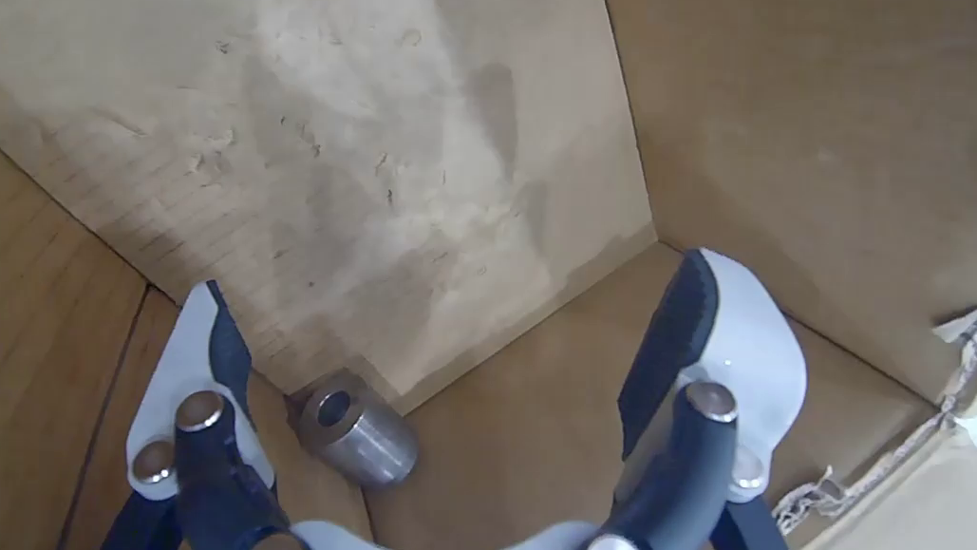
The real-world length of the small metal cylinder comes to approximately 6.6 cm.
